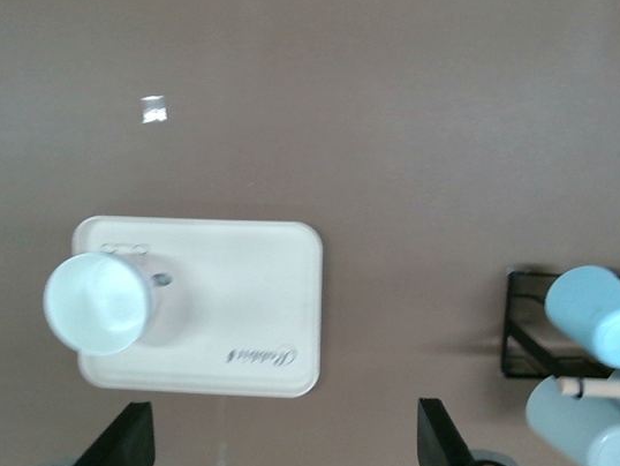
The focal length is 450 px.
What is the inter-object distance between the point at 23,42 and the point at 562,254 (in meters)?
0.690

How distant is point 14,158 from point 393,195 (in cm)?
46.8

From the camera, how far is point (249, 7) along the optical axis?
512 millimetres

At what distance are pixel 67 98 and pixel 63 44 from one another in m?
0.062

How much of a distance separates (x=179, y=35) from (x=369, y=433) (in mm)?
540

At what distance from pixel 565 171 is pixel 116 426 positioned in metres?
0.533

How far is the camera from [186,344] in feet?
1.864

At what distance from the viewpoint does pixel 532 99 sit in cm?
50.3

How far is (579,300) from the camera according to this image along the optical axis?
41.0 cm

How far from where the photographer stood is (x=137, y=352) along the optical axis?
57.5 centimetres

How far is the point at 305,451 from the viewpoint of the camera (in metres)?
0.577

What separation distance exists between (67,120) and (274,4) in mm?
285

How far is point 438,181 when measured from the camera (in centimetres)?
52.2

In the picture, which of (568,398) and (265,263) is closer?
(568,398)

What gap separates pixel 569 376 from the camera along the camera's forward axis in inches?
15.79

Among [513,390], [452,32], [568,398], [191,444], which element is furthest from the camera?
[191,444]

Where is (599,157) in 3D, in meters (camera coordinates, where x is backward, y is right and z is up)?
(-0.506, 0.333, 0.087)

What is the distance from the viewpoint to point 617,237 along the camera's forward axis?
1.692 ft

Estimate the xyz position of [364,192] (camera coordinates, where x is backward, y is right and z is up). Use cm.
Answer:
(-53.0, 6.5, 4.8)

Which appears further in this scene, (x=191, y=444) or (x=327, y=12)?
(x=191, y=444)

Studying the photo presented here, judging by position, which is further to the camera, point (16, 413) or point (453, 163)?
point (16, 413)

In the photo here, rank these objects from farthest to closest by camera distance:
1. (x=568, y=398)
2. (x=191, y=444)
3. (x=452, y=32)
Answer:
(x=191, y=444) > (x=452, y=32) > (x=568, y=398)

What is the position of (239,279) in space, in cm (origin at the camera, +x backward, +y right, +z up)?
(-55.3, -8.7, -5.8)
